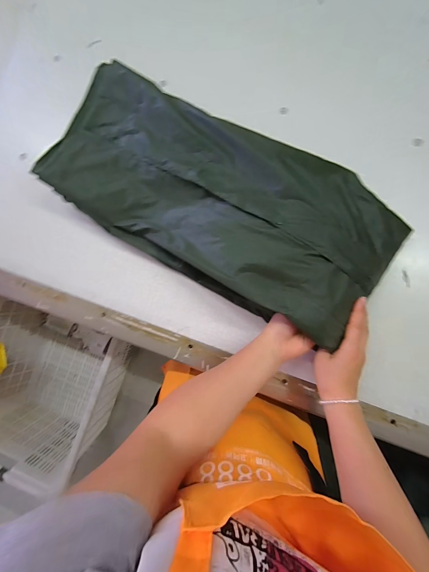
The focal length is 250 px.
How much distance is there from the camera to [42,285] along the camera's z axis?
50.0 centimetres

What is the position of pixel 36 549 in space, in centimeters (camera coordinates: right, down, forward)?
(-10.0, 14.8, 14.1)

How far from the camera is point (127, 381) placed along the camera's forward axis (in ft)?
4.24

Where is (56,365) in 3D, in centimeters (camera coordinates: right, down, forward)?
(-83.3, 42.2, 132.9)

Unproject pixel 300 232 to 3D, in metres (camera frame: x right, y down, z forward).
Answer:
(0.120, -0.074, 0.353)

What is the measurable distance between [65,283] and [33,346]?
3.451 feet

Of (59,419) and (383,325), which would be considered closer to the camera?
(383,325)

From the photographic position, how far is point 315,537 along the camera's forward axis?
267mm

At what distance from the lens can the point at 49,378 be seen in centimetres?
132.7

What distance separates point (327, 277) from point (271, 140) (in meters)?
0.23

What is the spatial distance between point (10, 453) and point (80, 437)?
40.1 centimetres

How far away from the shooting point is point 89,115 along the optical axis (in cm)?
45.6

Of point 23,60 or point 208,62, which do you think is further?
point 208,62

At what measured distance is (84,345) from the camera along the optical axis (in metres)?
1.19

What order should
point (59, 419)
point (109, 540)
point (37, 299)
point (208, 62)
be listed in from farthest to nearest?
1. point (59, 419)
2. point (208, 62)
3. point (37, 299)
4. point (109, 540)

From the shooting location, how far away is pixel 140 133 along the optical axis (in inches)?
17.56

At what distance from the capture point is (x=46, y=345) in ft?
4.29

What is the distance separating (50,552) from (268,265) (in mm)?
323

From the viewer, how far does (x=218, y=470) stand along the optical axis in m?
0.32

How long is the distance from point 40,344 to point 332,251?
148.8 cm

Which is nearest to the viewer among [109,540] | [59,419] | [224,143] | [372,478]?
[109,540]

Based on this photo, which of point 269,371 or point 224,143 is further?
point 224,143

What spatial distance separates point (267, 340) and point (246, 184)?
0.796ft
